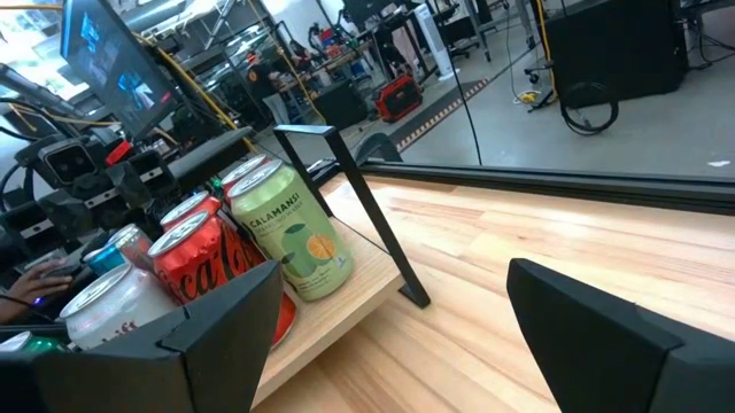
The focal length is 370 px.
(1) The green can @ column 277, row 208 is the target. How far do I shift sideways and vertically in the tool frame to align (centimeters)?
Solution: 8 cm to the left, 5 cm down.
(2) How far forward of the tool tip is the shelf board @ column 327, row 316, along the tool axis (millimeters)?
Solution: 167 mm.
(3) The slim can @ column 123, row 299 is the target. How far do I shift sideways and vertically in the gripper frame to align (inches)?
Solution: 7 in to the left, 4 in down.
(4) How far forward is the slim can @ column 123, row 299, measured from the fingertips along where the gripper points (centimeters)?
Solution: 13 cm.
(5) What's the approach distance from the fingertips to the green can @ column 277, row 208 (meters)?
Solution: 0.18 m.
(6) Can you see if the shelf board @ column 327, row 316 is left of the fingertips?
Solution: Yes.
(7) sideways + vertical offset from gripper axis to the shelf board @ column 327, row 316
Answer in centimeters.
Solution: 4 cm to the left, 14 cm down.
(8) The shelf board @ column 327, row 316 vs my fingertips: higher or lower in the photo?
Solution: Lower.
